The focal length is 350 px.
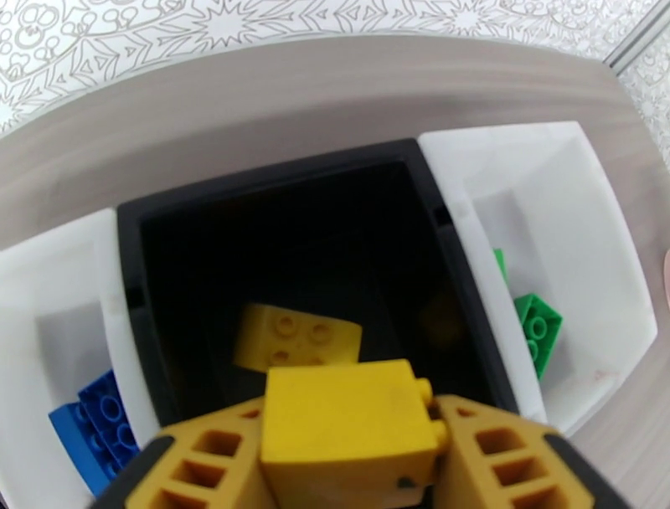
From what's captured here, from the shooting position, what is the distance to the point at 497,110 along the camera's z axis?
0.263m

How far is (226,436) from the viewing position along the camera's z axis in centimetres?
6.8

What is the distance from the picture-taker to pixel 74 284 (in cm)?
12.6

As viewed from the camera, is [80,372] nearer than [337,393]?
No

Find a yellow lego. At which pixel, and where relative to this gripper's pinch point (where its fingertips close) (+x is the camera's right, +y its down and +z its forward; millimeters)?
(344, 435), offset (-4, -9, -27)

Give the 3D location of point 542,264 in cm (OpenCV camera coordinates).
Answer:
(13.6, 1.4, 22.1)

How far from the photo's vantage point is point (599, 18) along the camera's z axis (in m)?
0.302

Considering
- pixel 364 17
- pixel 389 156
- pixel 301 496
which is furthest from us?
pixel 364 17

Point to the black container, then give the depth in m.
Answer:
[152, 251], 0.108 m

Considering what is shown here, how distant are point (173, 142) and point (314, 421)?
198mm

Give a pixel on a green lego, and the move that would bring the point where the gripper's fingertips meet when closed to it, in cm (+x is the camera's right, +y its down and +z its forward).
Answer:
[535,331], offset (11.0, 0.5, 9.6)

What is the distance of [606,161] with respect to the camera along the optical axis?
28.5cm

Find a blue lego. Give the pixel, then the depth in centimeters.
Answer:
(88, 419), 11.5 centimeters

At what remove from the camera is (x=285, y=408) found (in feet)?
0.229

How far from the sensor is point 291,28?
0.260 metres

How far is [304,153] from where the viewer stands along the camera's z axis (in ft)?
0.698

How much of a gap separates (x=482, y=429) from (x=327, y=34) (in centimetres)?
32.2

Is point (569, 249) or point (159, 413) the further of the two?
point (569, 249)

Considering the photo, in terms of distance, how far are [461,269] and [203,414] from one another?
0.110m

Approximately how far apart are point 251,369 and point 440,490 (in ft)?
0.398

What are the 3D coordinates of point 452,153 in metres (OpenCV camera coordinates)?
(0.043, -0.038, 0.139)
